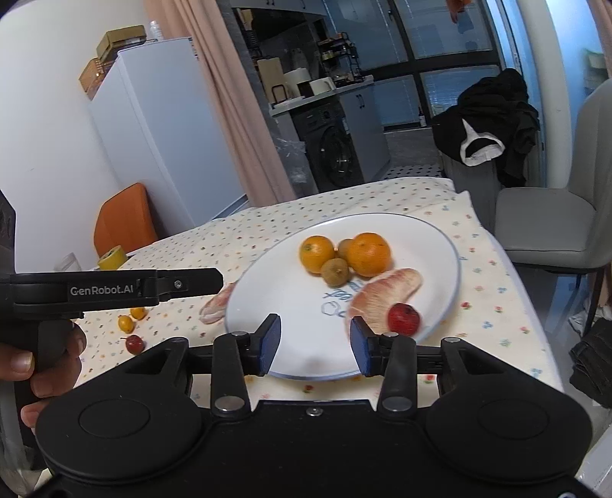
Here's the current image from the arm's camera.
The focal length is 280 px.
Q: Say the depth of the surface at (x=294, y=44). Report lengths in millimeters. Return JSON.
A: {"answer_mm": 2219}
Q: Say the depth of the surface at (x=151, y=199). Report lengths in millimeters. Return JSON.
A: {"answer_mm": 1139}
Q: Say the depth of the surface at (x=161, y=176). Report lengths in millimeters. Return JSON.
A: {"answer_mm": 1012}
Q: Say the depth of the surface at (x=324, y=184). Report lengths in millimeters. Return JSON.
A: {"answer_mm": 1809}
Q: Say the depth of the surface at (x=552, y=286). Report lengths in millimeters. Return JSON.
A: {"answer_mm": 952}
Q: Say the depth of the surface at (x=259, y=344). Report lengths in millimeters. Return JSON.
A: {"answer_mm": 102}
